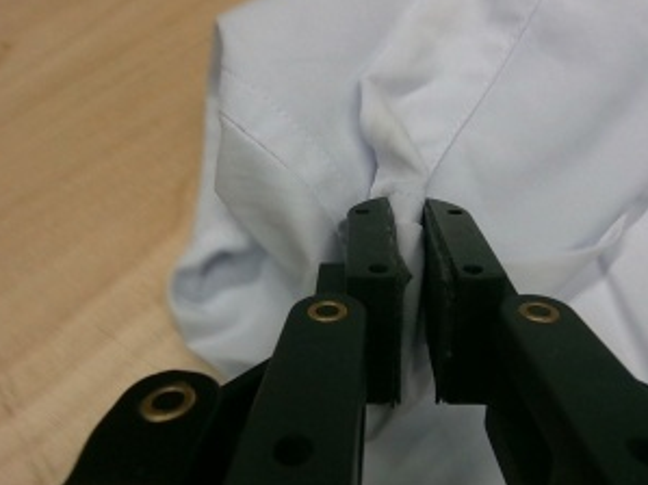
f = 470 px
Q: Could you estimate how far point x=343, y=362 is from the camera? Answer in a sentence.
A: That's 6.3 cm.
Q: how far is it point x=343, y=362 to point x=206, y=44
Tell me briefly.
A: roughly 14.4 cm
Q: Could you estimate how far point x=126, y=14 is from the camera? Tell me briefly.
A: 18.2 cm, roughly.
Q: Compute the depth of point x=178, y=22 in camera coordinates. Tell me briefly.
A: Somewhere near 17.7 cm.
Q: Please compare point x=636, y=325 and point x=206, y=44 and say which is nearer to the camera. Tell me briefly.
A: Going with point x=636, y=325.
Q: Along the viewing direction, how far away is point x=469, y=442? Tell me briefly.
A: Roughly 8.9 cm from the viewpoint.
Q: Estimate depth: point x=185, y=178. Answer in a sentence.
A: Point x=185, y=178 sits about 14.3 cm away.
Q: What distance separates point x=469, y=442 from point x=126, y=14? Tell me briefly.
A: Roughly 18.6 cm.
